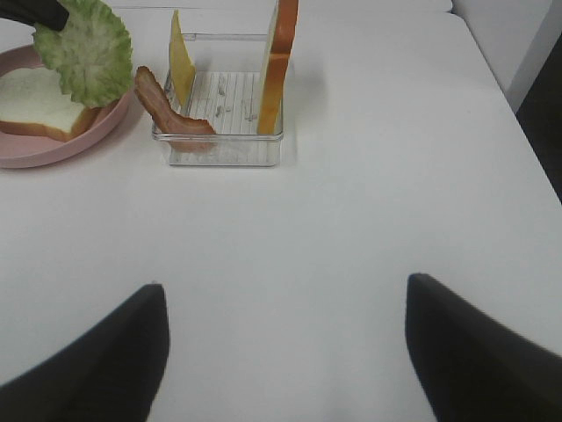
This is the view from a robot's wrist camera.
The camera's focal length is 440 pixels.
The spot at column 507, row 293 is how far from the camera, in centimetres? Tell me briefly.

The range from the camera to the spot at column 507, row 293 is 37.8 centimetres.

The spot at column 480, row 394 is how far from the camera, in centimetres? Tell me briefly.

The range from the camera to the spot at column 480, row 394 is 8.2 centimetres.

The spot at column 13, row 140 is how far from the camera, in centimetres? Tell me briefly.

The range from the camera to the spot at column 13, row 140 is 48.6 centimetres.

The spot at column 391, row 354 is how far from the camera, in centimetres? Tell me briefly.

The range from the camera to the spot at column 391, row 354 is 34.2 centimetres.

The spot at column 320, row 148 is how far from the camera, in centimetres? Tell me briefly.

The range from the camera to the spot at column 320, row 148 is 49.1 centimetres.

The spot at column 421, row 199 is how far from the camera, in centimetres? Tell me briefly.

The range from the camera to the spot at column 421, row 199 is 44.4 centimetres.

